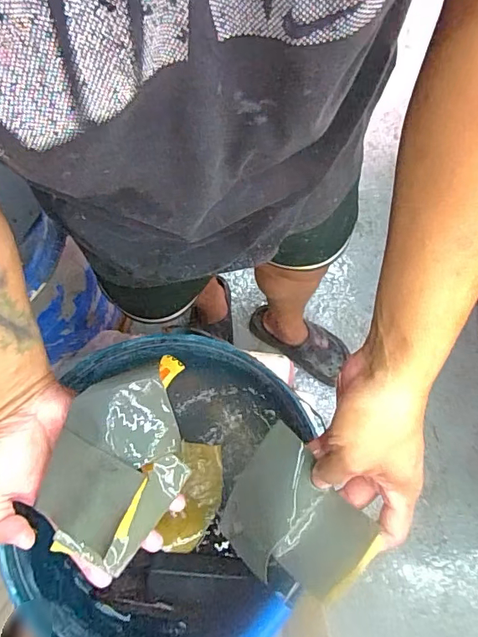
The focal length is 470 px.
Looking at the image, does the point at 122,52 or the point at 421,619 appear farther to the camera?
the point at 421,619

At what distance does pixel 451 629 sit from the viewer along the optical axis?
1102mm

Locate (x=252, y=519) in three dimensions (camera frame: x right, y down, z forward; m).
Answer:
(0.012, 0.169, 0.406)

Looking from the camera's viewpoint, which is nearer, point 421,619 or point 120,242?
point 120,242

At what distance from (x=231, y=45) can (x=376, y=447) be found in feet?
0.873

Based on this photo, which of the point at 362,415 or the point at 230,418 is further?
the point at 230,418

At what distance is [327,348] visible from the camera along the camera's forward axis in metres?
1.213

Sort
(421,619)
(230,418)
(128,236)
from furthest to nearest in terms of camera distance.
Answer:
(421,619)
(230,418)
(128,236)

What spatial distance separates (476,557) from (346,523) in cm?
100.7

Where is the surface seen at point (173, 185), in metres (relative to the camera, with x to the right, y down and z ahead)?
(-0.047, -0.099, 0.346)

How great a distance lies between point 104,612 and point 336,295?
37.30 inches

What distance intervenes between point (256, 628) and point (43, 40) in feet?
1.422

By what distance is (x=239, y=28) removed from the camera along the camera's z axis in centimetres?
23.7

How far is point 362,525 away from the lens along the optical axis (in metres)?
0.366

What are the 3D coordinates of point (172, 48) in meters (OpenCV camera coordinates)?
(-0.034, -0.142, 0.244)

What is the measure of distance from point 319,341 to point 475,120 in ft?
3.181

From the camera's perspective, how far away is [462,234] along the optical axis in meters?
0.275

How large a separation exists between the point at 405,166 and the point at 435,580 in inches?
45.25

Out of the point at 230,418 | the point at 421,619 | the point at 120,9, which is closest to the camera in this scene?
the point at 120,9

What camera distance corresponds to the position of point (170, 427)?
0.396m

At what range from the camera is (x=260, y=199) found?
0.406 m

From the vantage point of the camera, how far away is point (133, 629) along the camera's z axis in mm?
504

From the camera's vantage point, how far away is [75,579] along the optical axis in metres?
0.515
